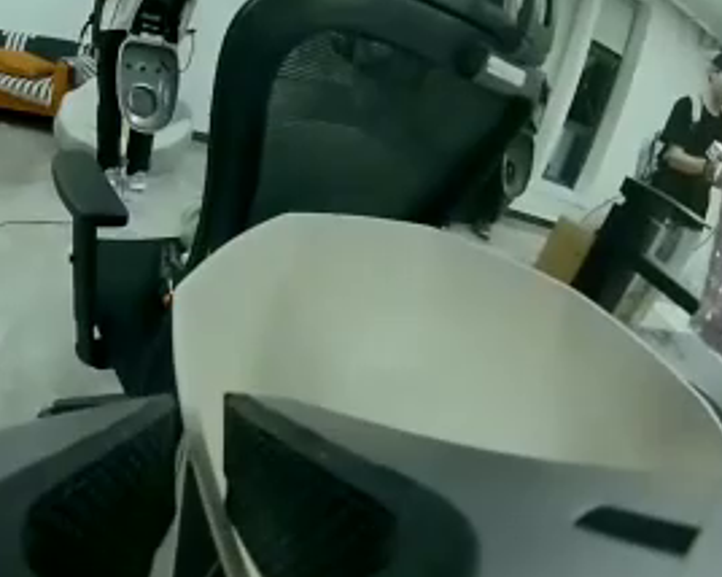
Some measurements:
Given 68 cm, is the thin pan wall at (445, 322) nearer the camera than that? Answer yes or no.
yes
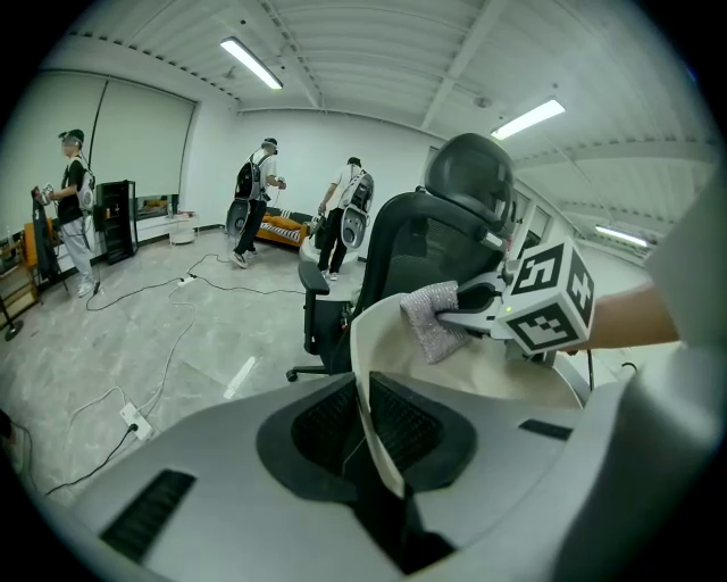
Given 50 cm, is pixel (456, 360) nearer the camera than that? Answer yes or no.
yes
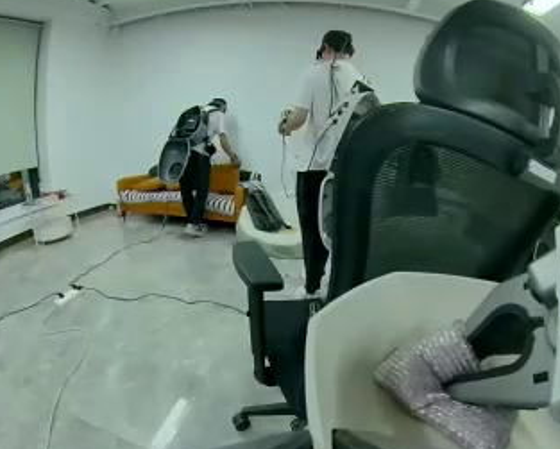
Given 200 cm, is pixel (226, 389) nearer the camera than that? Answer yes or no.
yes
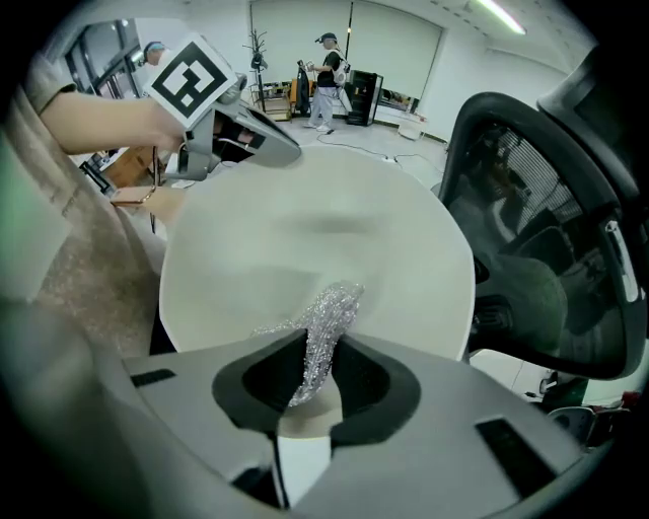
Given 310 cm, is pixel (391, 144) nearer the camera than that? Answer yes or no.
yes
